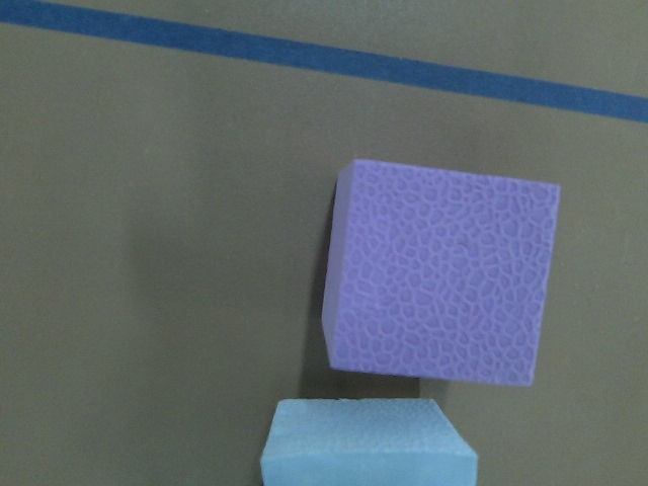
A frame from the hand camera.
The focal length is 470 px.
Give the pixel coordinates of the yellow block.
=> I can't see the yellow block here.
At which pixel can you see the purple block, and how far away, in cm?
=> (439, 273), 13.4 cm
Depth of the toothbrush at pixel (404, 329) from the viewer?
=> I'd need a view that shows the toothbrush, and this one doesn't.
